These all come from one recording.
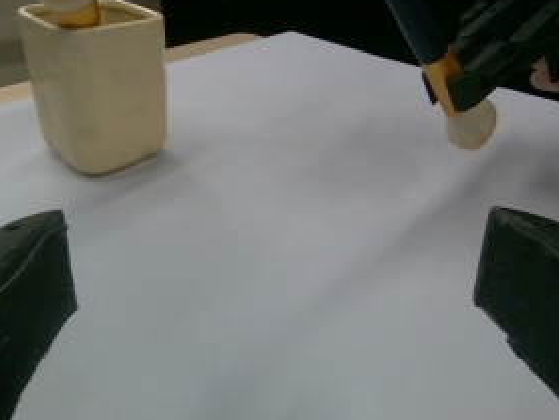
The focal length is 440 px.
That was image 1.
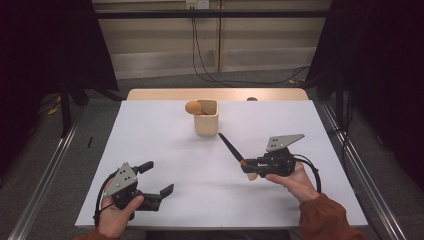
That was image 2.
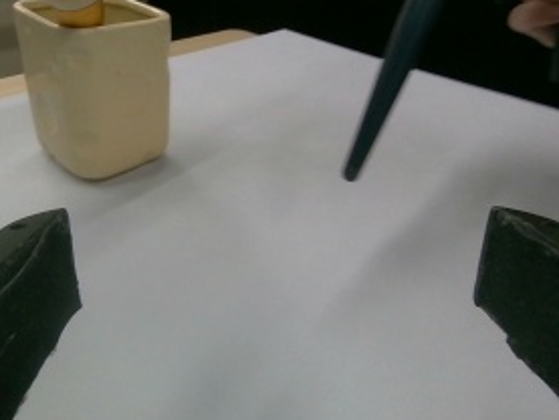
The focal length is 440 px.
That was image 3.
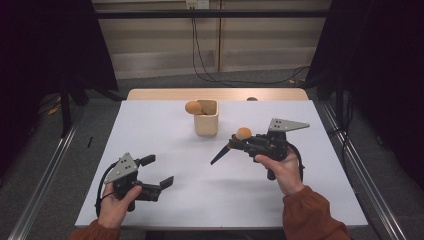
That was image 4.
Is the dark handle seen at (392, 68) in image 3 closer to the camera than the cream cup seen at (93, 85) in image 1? Yes
